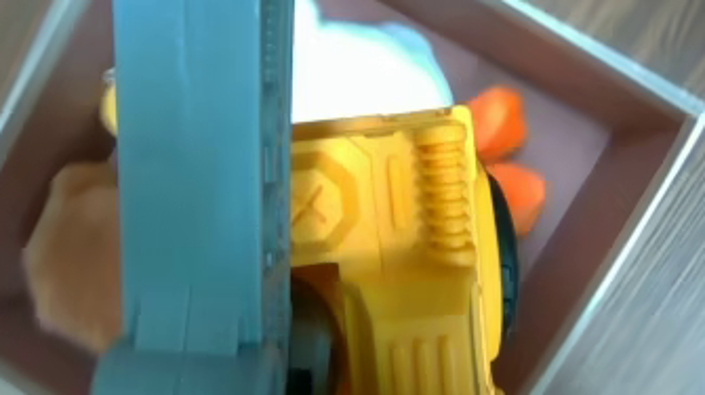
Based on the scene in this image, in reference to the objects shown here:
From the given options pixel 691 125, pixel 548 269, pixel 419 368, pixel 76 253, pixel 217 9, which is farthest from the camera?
pixel 548 269

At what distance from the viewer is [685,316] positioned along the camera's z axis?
0.291 m

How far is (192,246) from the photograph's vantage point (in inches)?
2.56

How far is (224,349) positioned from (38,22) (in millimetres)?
293

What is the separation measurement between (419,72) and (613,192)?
8.0 centimetres

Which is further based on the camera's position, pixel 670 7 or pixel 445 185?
pixel 670 7

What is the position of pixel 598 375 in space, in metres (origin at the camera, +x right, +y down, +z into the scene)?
(0.107, 0.078, 0.295)

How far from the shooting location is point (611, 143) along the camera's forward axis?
0.941 ft

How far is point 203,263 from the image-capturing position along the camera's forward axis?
0.065 metres

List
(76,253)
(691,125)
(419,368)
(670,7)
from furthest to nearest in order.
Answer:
(670,7) → (76,253) → (691,125) → (419,368)

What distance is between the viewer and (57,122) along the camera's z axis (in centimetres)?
24.4

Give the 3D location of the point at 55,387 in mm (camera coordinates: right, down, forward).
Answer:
(-103, 66, 232)

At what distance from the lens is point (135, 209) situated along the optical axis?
0.215ft

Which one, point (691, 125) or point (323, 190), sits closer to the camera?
point (323, 190)

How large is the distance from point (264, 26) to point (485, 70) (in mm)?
240

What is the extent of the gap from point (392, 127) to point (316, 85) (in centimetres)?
14.7

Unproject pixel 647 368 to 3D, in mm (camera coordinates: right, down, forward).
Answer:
(127, 74, 293)

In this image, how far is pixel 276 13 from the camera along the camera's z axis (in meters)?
0.069

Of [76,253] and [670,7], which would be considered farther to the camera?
[670,7]

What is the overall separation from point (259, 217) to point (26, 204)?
215 millimetres

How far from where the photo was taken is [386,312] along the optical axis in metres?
0.085

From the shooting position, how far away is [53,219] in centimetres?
22.9

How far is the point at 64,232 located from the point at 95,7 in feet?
0.250
